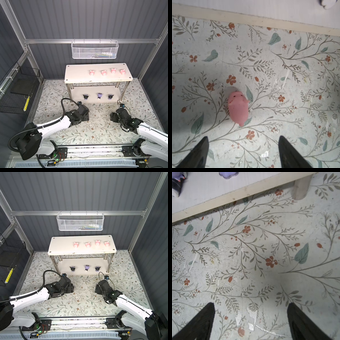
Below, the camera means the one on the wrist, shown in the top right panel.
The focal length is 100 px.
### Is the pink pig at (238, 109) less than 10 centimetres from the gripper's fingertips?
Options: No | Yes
Yes

